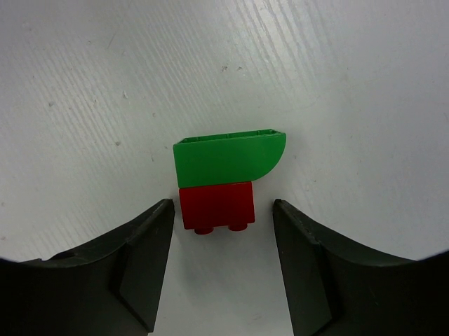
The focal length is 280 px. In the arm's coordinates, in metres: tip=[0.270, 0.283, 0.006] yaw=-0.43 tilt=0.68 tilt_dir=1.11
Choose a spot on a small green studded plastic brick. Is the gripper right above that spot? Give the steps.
Small green studded plastic brick: at (231, 157)
Where the gripper would land: (222, 205)
Gap right in the image ~ 0.005 m
Gap up in the image ~ 0.031 m
Image right, in the arm's axes = (cos(yaw), sin(yaw)) = (cos(-0.43), sin(-0.43)) = (0.909, -0.417)
Image up, in the arm's axes = (-sin(yaw), cos(yaw)) = (0.417, 0.909)
Move = gap right * image right + gap up * image up = 0.005 * (0.909, -0.417) + 0.031 * (0.417, 0.909) = (0.017, 0.026) m
Target = tip + move = (0.270, 0.283) + (0.017, 0.026) = (0.287, 0.309) m
Length of the move = sqrt(0.017**2 + 0.026**2) = 0.031 m
Lined up (within 0.02 m)? 0.031 >= 0.02, so no
